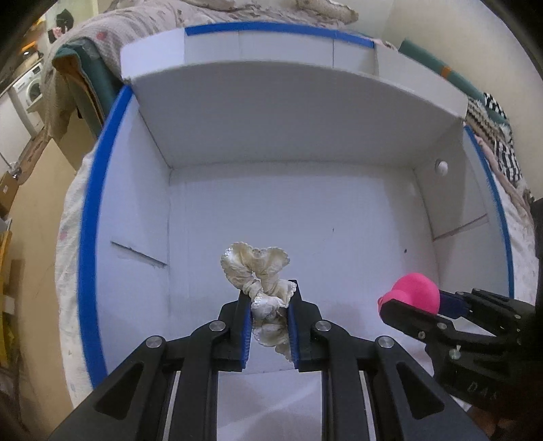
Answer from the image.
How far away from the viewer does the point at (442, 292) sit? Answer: The photo places the point at (442, 292) at a depth of 11.9 cm.
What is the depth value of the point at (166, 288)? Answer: Looking through the camera, the point at (166, 288) is about 17.1 cm away.
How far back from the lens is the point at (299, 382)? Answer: Seen from the camera, the point at (299, 382) lies at a depth of 15.6 cm.
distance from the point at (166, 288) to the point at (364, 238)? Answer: The point at (166, 288) and the point at (364, 238) sit about 20.5 cm from each other.
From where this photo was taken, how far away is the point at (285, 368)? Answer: The point at (285, 368) sits 16.2 cm from the camera.
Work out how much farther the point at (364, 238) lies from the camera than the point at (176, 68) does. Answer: Subtracting the depth of the point at (176, 68) from that of the point at (364, 238) gives 11.3 cm.
